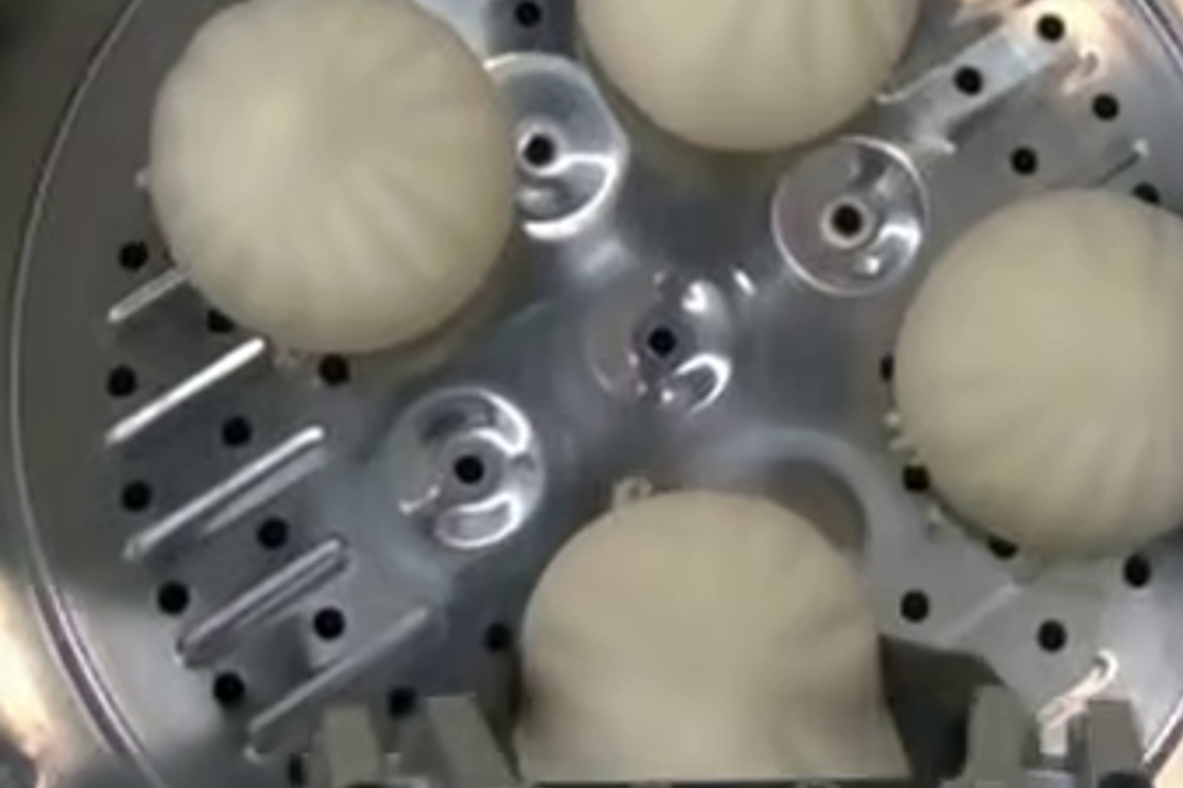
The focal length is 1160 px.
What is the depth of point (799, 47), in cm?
22.3
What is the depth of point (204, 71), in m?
0.214
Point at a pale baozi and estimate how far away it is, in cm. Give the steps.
Location: (330, 176)
Edges: (152, 168), (512, 168)
Span in pixels = 512 - 152 = 360 px
True span ~ 6.9 cm
Distance from the camera = focal length * true span / span in pixels = 1160 * 6.9 / 360 = 22.2 cm
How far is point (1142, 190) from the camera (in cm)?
25.0
